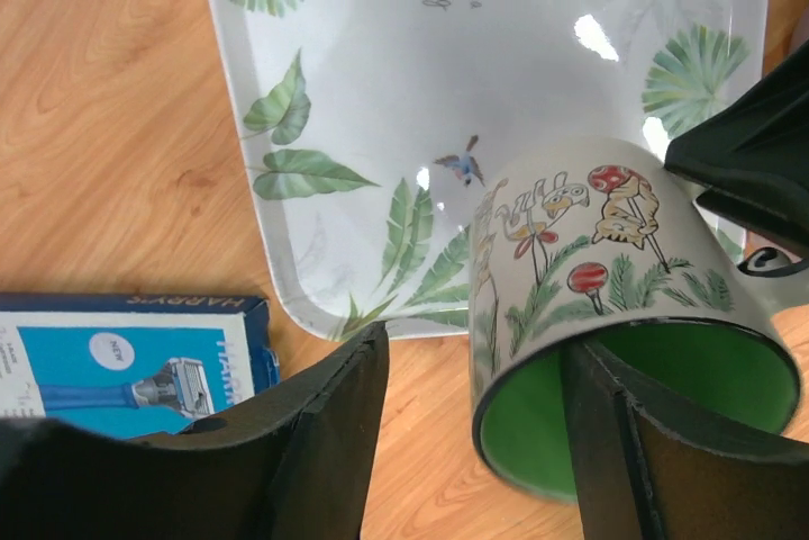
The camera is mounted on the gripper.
**Question:** With the camera turning rightward, would whatever is at the centre of the current view leave the shot earlier or later than the mug located at (602, 261)? Answer in JSON.
**Answer:** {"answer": "earlier"}

**Question:** To centre the blue-white box located at (126, 365), which direction would be productive to pan, right or left? Answer in JSON.
**Answer:** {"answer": "left"}

**Question:** Once the photo is flipped left to right, which side of the frame holds the blue-white box located at (126, 365), left or right? Answer in JSON.
**Answer:** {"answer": "right"}

